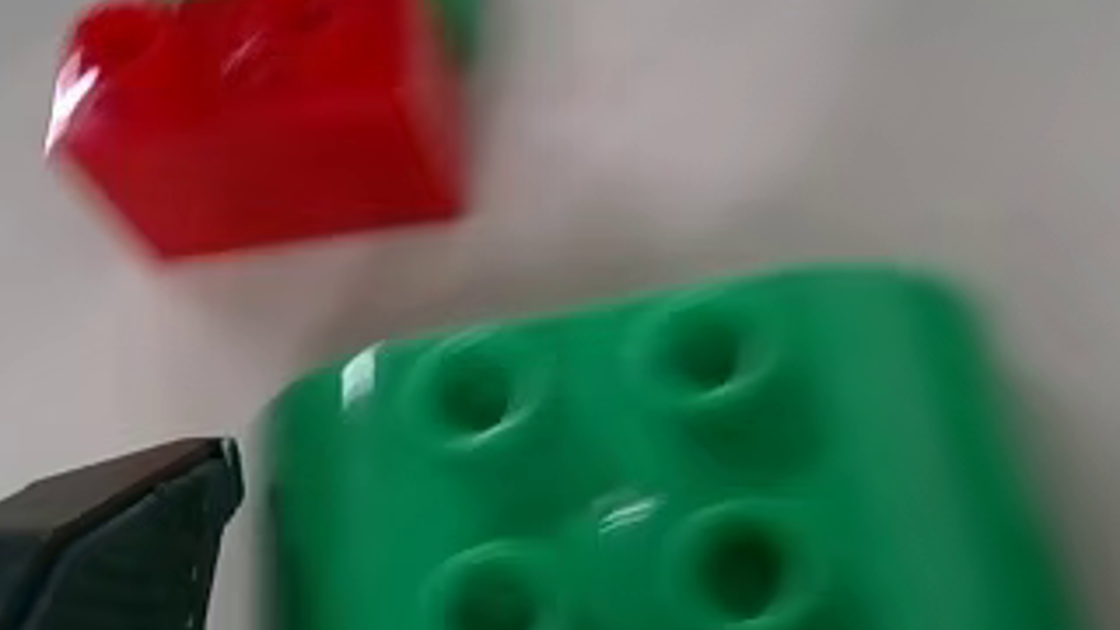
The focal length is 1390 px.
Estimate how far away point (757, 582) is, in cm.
9.1
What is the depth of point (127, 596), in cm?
7.9
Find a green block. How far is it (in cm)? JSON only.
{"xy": [705, 526], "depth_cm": 8.9}
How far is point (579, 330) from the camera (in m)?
0.099
